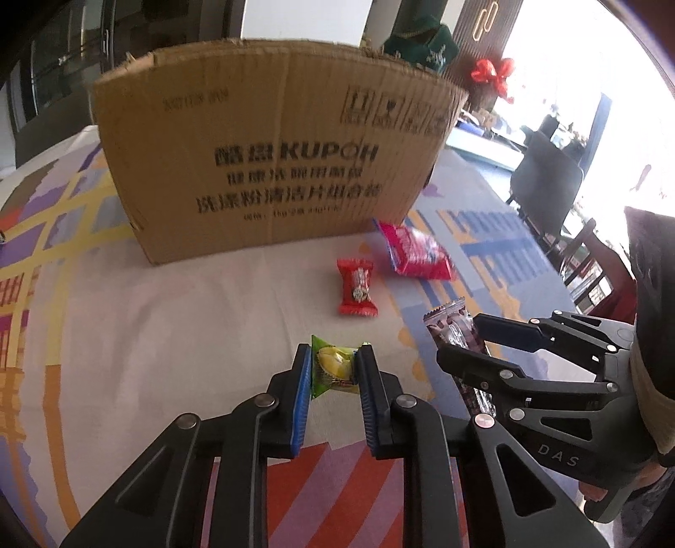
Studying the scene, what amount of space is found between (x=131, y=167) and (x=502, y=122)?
11.092 ft

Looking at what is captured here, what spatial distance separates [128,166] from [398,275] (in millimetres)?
212

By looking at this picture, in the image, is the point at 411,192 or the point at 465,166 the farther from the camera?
the point at 465,166

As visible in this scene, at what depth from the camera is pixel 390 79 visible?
0.353 feet

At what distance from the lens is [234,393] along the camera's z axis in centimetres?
13.9

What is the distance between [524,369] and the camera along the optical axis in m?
0.187

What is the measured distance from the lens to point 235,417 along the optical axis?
0.067 meters

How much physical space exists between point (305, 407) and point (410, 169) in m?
0.175

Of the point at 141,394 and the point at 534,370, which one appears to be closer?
the point at 141,394

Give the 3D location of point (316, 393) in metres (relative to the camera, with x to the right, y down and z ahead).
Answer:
(-0.009, 0.054, 0.125)

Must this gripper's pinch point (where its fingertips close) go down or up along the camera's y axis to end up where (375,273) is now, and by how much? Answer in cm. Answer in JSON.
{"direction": "up", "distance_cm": 4.6}

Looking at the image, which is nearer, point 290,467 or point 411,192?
point 290,467

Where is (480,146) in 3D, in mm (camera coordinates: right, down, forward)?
(1456, -1404, 2009)

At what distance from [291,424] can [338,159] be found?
148 mm

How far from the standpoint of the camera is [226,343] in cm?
15.5

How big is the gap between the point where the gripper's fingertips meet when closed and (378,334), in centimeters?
6.0

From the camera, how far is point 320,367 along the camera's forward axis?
12.1 cm

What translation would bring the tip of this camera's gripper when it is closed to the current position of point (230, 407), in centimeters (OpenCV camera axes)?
(-6.1, 3.7, 0.3)

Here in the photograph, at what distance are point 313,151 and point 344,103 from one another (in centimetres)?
3.6

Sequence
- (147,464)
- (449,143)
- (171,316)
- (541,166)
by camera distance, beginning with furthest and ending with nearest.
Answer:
1. (449,143)
2. (541,166)
3. (171,316)
4. (147,464)

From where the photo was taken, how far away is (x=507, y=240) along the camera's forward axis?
11.55 inches

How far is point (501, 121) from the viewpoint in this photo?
6.745ft

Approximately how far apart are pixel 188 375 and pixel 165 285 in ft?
0.241

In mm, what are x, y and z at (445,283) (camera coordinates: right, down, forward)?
(102, -3, 222)

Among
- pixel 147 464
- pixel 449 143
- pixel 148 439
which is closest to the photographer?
pixel 147 464

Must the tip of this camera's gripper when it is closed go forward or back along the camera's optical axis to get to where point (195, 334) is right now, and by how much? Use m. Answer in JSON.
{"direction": "forward", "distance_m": 0.023}

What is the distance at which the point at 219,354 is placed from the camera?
0.493 feet
